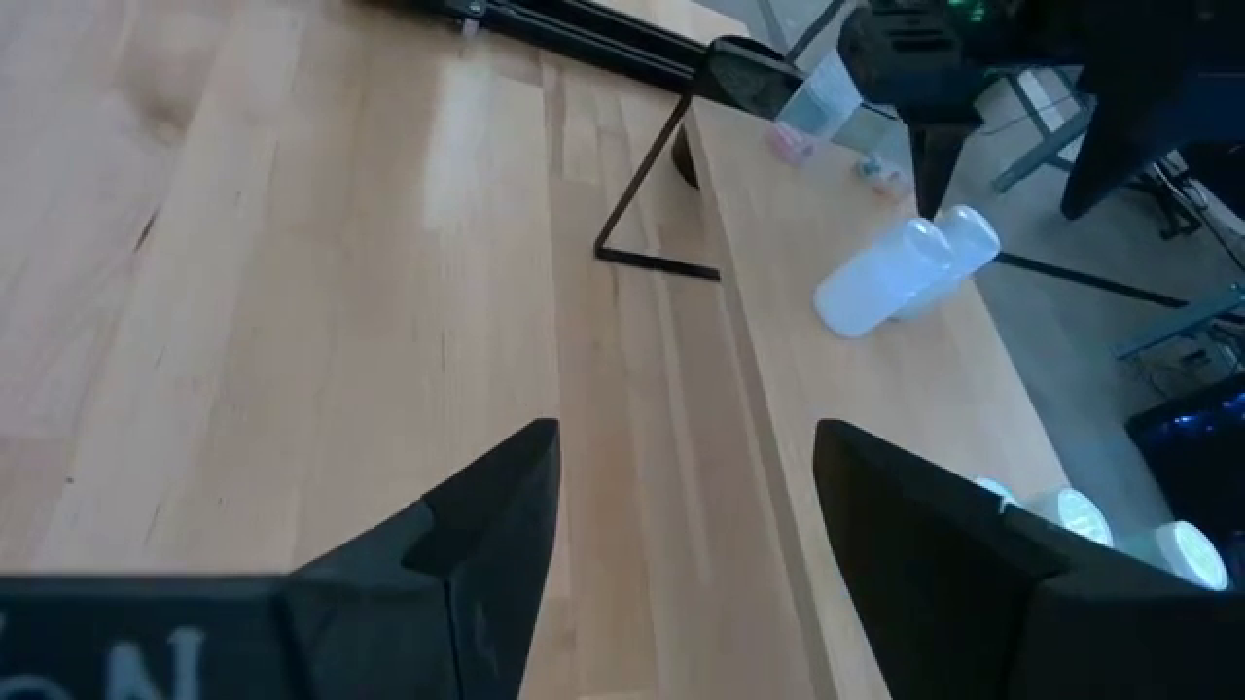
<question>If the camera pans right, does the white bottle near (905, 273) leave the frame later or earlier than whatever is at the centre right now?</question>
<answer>Later</answer>
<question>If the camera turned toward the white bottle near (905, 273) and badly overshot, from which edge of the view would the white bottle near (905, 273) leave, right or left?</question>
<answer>Left</answer>
